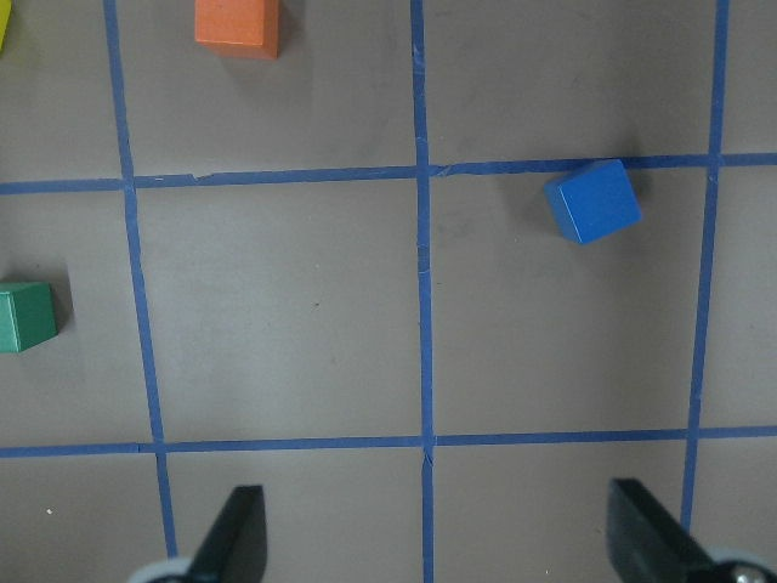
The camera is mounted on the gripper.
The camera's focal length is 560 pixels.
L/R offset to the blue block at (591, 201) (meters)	right by 0.135
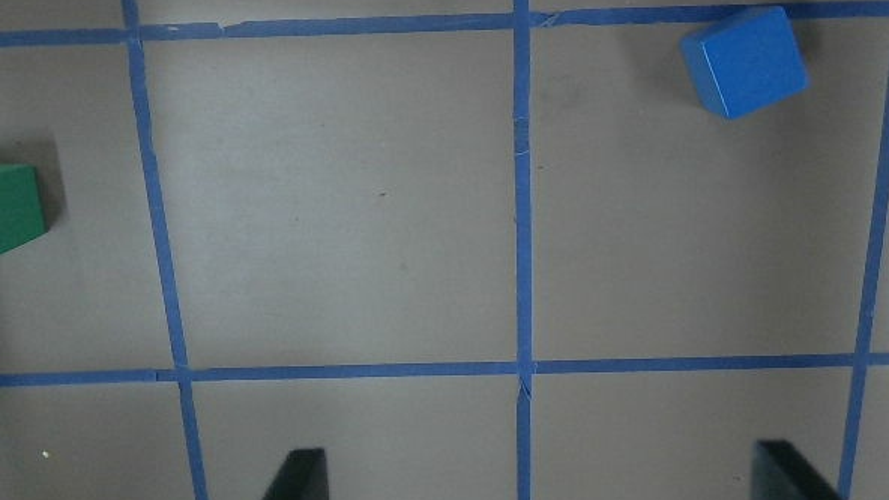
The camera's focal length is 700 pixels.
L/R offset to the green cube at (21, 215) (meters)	left by 0.312
